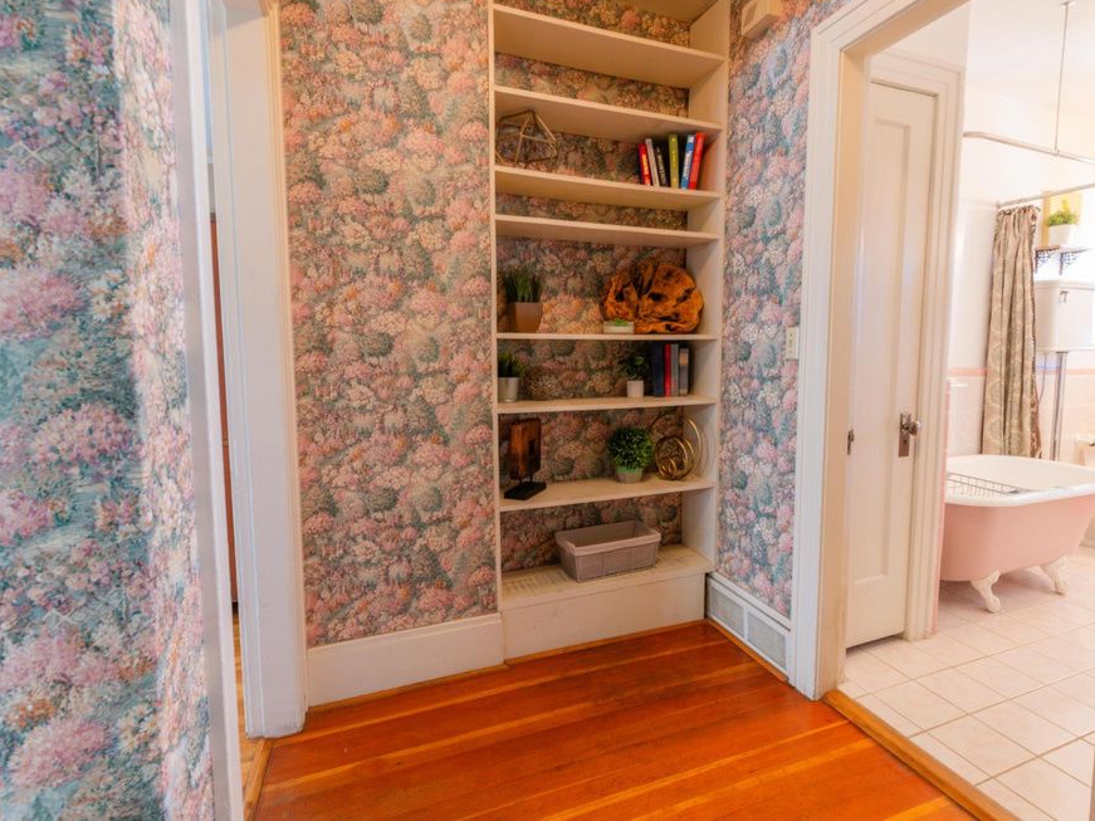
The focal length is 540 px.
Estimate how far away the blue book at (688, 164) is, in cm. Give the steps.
Edges: (691, 134), (683, 188)
Physical size ≈ 24.6 cm
Apparent size = √((691 - 683)² + (188 - 134)²) = 55 px
Depth = focal length · physical size / apparent size = 540 · 24.6 / 55 = 241.5 cm
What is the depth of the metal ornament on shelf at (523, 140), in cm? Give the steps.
Edges: (495, 144), (558, 144)
Physical size ≈ 25.6 cm
Apparent size = 558 - 495 = 63 px
Depth = focal length · physical size / apparent size = 540 · 25.6 / 63 = 219.4 cm
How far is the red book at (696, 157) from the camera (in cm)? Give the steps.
Edges: (700, 131), (693, 189)
Physical size ≈ 25.9 cm
Apparent size = √((700 - 693)² + (189 - 131)²) = 58 px
Depth = focal length · physical size / apparent size = 540 · 25.9 / 58 = 241.1 cm
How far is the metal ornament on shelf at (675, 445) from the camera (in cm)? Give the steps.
Edges: (679, 411), (679, 480)
Physical size ≈ 33.3 cm
Apparent size = 480 - 411 = 69 px
Depth = focal length · physical size / apparent size = 540 · 33.3 / 69 = 260.6 cm
